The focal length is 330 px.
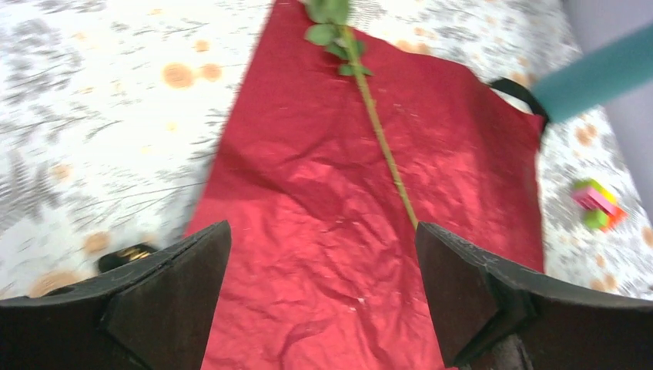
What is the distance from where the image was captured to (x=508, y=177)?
544 mm

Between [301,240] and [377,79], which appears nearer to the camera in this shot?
[301,240]

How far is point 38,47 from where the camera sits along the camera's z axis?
35.4cm

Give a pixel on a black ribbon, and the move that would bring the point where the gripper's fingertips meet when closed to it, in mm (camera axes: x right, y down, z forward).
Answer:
(520, 92), offset (363, -198, 467)

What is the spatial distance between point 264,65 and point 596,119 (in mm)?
712

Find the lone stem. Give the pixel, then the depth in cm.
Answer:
(381,131), 48.3 cm

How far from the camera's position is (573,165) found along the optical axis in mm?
632

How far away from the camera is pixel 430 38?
1.907 feet

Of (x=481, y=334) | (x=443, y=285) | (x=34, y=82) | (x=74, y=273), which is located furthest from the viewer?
(x=34, y=82)

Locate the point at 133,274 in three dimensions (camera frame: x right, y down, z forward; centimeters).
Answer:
(-5.0, 2.2, 8.5)

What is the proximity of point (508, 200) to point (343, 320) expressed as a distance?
1.105 ft

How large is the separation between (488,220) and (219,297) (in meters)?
0.41

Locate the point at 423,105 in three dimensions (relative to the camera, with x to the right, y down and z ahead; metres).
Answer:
(0.152, -0.132, 0.523)

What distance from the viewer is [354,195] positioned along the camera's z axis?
438mm

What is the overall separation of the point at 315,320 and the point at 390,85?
1.170ft

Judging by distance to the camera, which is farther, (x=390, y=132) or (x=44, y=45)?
(x=390, y=132)

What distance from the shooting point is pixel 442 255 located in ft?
0.38

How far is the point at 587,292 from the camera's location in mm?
72

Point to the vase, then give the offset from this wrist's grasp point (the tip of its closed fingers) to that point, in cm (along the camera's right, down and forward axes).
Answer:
(597, 77), offset (44.5, -20.1, 38.9)

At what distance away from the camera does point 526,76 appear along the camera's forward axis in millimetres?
655
